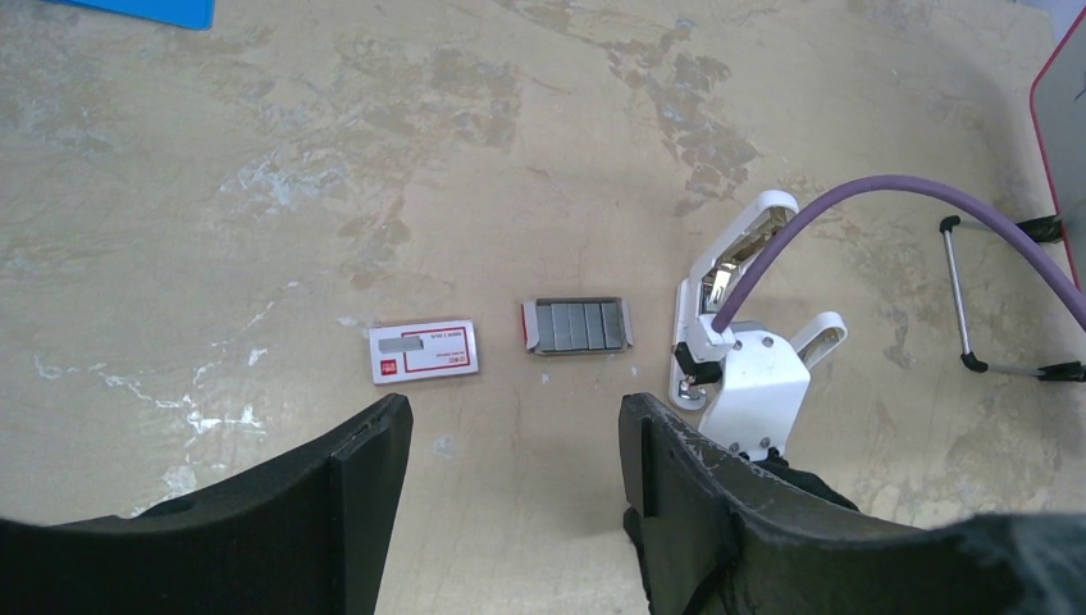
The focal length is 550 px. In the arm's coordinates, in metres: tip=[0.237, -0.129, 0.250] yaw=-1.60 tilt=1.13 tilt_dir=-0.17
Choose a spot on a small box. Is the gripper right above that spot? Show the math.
Small box: pixel (420, 351)
Spot straight below the gripper: (437, 444)
Error right in the picture ≈ -0.016 m
Error up in the picture ≈ 0.059 m
Picture right, in the arm's axes = (cos(yaw), sin(yaw)) = (cos(-1.60), sin(-1.60)) = (-0.029, -1.000)
Picture up, in the arm's axes = (-sin(yaw), cos(yaw)) = (1.000, -0.029)
Move = error right × picture right + error up × picture up = -0.016 × (-0.029, -1.000) + 0.059 × (1.000, -0.029) = (0.059, 0.014) m
New position = tip + move = (0.237, -0.129) + (0.059, 0.014) = (0.296, -0.115) m
Length of the move = √(0.059² + 0.014²) = 0.061 m
Lined up (within 0.02 m)? 0.061 ≥ 0.02, so no
